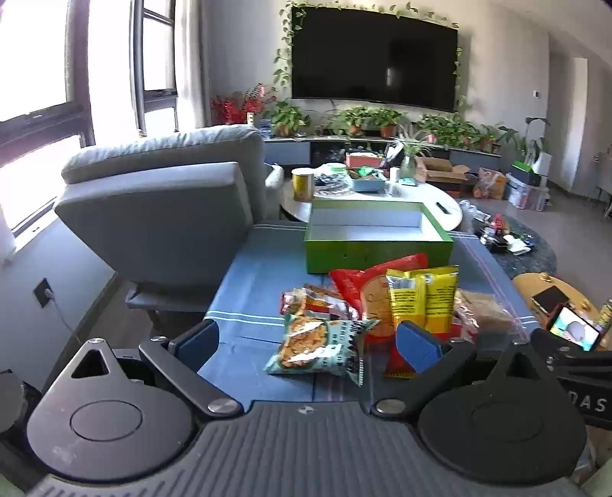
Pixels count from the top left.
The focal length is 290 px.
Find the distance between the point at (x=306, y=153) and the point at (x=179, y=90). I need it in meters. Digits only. 1.253
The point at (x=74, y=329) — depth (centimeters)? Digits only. 90.2
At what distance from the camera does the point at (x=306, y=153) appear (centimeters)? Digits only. 241.7
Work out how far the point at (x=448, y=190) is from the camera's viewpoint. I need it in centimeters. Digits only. 226.4
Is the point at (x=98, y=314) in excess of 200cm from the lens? no
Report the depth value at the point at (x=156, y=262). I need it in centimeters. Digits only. 80.8
